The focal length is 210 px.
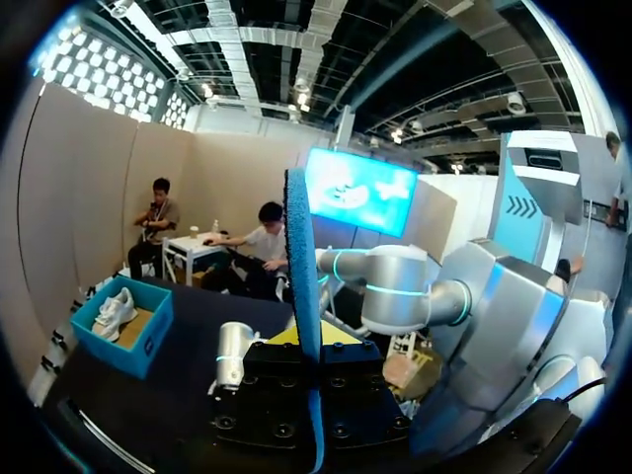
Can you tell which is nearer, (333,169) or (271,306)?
(271,306)

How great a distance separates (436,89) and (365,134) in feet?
12.435

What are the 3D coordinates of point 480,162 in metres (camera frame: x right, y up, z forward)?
(5.674, 2.719, 5.076)

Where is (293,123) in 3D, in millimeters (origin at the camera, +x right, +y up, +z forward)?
(-727, 4151, 6499)

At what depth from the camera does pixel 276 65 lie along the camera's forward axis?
372.9 centimetres

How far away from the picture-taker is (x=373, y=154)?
276.51 inches

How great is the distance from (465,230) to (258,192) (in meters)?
2.702

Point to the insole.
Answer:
[301,258]

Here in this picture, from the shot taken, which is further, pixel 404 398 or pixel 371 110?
pixel 371 110

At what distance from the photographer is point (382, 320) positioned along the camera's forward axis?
1.227 feet

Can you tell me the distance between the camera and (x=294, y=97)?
5.233 m

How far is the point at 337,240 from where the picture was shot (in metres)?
2.249

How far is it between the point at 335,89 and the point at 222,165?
4.674 metres

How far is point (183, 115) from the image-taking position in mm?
5081

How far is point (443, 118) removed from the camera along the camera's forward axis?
393.3 cm

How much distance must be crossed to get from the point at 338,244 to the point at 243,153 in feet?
4.929

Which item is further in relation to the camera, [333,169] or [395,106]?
[395,106]

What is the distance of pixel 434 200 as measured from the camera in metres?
2.358
